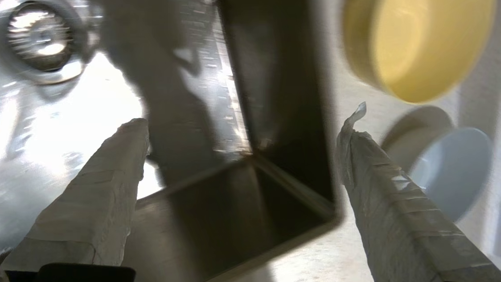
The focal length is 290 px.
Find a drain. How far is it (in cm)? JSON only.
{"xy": [40, 36], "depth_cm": 36.3}
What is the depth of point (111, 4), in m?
0.376
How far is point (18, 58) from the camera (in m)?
0.362
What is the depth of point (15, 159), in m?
0.396
